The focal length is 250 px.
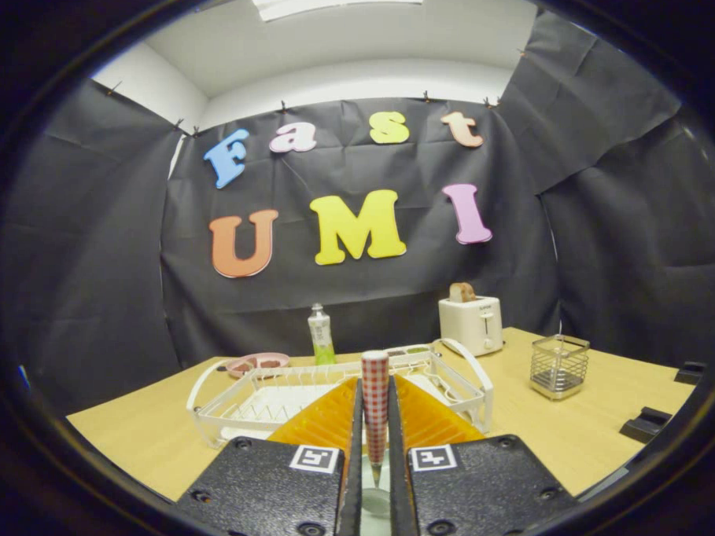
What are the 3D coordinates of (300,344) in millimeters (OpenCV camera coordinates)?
(-218, 324, 889)

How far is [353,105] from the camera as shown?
103.2 centimetres

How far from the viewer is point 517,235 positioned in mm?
919

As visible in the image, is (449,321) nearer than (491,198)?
Yes

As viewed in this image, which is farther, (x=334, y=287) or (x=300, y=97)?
(x=300, y=97)

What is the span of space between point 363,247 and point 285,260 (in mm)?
298

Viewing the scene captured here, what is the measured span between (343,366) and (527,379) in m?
0.378

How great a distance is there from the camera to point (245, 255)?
938 mm

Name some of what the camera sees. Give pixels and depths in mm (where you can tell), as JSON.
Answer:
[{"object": "empty rack", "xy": [285, 403]}, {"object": "toaster", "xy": [471, 324], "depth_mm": 581}, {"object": "upright checked-handled spoon", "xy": [374, 383]}, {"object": "bottle", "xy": [320, 333], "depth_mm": 658}, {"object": "pink plate", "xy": [258, 361], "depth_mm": 719}]

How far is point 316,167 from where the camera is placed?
38.71 inches

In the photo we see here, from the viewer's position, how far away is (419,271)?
0.915m

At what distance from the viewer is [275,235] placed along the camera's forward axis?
3.105 ft

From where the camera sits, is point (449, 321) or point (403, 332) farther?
point (403, 332)

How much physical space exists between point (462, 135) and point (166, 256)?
1.553 m

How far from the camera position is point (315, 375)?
54.6cm

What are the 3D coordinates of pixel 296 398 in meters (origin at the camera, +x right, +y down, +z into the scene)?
(-0.128, 0.295, 0.429)

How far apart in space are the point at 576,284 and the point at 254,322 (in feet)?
4.314

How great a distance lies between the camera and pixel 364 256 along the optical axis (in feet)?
3.047
